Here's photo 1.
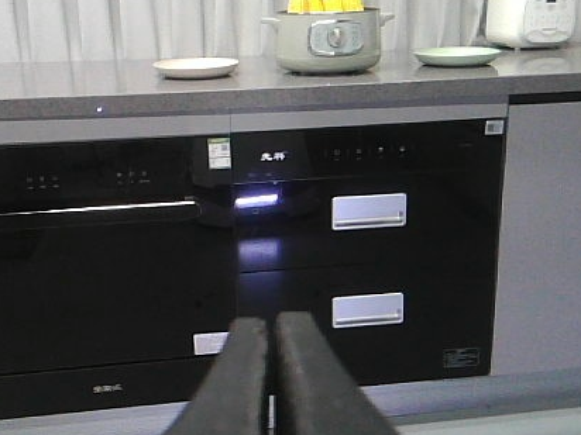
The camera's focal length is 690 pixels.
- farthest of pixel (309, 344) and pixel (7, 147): pixel (7, 147)
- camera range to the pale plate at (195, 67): 1.48 m
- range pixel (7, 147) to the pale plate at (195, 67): 0.41 m
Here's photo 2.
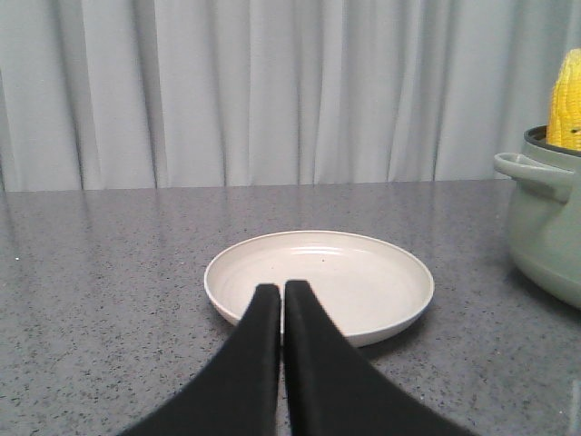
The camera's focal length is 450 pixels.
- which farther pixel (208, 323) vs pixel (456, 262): pixel (456, 262)
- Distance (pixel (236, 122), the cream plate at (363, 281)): 0.43 m
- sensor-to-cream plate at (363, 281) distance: 0.42 m
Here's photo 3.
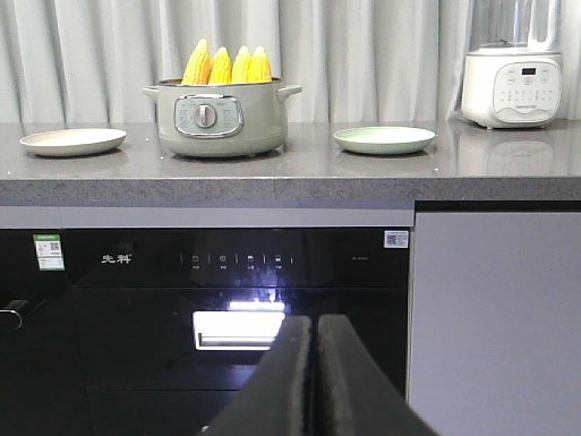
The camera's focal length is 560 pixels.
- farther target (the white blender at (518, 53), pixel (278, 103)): the white blender at (518, 53)
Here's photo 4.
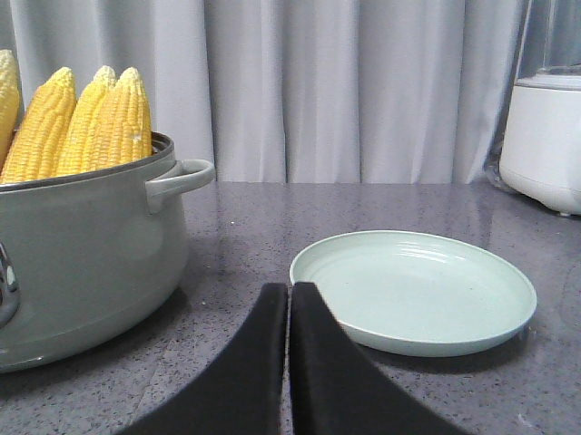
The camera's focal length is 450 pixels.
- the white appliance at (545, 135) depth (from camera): 0.60 m
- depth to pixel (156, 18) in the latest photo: 0.71 m
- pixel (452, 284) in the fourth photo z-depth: 0.41 m
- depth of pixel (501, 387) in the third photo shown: 0.99 m
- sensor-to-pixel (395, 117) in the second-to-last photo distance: 1.49 m
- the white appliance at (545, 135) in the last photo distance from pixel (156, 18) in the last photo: 0.59 m
